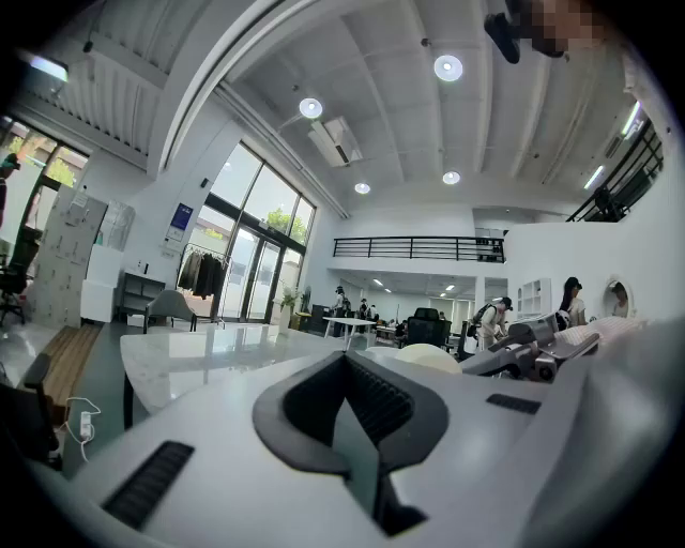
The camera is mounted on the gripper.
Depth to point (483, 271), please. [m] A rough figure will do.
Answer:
about 4.1 m
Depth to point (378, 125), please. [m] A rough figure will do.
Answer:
about 3.7 m
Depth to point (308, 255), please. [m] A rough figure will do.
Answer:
about 5.6 m
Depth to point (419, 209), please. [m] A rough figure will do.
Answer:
about 5.5 m
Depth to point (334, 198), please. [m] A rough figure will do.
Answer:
about 5.7 m
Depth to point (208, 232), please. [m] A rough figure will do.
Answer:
about 3.0 m
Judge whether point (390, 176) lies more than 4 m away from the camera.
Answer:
yes
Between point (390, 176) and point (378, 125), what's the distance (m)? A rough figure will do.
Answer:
about 2.0 m
